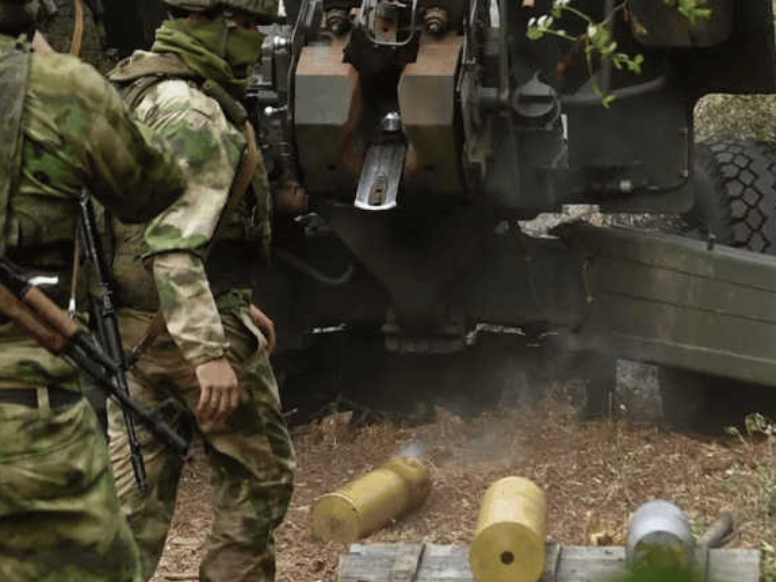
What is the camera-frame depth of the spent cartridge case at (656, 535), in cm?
394.9
